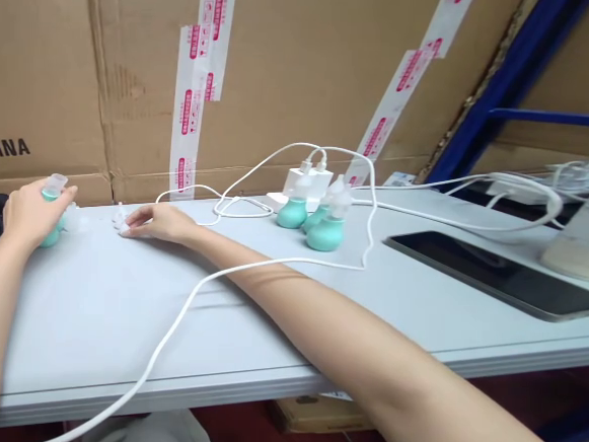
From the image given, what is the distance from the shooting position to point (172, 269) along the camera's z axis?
0.36 m

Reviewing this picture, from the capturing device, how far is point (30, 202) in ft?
0.84

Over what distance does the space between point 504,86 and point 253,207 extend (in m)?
0.43

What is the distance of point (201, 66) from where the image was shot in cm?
44.3

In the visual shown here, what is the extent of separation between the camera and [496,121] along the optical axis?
726 mm

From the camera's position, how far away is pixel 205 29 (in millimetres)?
416

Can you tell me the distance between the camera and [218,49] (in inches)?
17.40

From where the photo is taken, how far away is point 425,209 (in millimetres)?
665

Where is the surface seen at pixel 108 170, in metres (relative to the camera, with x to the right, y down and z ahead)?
(-0.276, -0.115, 0.461)

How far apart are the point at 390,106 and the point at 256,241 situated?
37.7cm

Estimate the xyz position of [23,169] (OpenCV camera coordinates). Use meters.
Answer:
(-0.395, -0.114, 0.385)

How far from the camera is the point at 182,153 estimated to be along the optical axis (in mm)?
506

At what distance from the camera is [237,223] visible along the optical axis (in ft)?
1.64

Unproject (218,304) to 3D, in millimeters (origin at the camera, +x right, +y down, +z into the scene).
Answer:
(-64, 108, 317)
